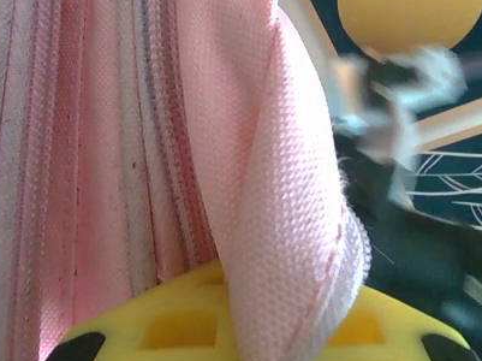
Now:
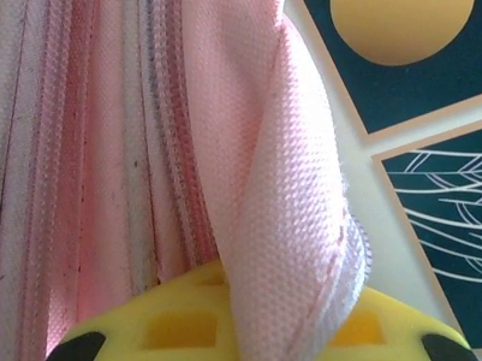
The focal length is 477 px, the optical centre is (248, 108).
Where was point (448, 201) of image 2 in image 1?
[463, 203]
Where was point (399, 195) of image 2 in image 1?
[411, 197]
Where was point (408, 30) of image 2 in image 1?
[418, 28]
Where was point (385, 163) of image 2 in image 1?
hidden
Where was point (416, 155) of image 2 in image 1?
[428, 157]
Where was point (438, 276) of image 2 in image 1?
hidden
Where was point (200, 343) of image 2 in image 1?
on the gripper
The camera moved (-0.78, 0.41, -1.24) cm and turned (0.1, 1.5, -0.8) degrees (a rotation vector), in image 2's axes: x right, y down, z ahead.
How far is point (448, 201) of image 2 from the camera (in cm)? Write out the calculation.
Match in image 1: (463, 203)
Lens distortion: small
With the camera's turn undone = (463, 203) rotated by (-0.1, -1.5, 0.8) degrees = (447, 206)
Shift in y = 206 - 201 = 5 px, too small to triangulate
Depth ≈ 64.6 cm
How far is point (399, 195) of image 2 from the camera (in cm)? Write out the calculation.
Match in image 1: (411, 197)
Lens distortion: small
With the camera's turn undone = (411, 197) rotated by (-0.1, -1.5, 0.8) degrees = (396, 199)
Shift in y = 199 - 195 = 4 px, too small to triangulate
Depth ≈ 68.0 cm
